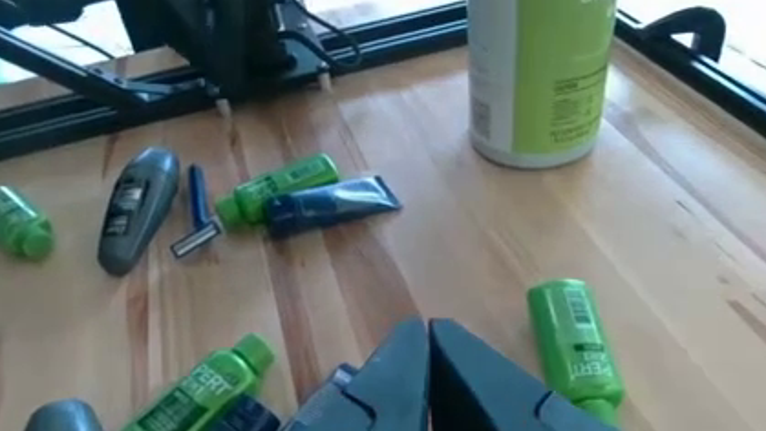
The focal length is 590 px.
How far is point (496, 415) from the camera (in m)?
0.068
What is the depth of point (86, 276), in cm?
43.8
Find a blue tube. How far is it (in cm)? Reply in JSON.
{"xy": [302, 210], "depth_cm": 43.7}
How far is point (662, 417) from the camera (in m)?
0.309
